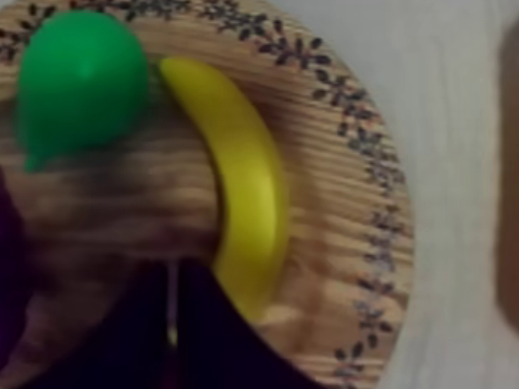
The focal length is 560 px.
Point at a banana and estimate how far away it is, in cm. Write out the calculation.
Position in the image: (248, 193)
Edge pixels: (207, 64), (270, 303)
Span in the image = sqrt((270 - 207)^2 + (303 - 64)^2) = 247 px
True span ≈ 12.6 cm
Distance from the camera = focal length * true span / span in the image = 560 * 12.6 / 247 = 28.6 cm
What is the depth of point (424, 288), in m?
0.292
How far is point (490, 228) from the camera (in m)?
0.294
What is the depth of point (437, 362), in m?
0.289
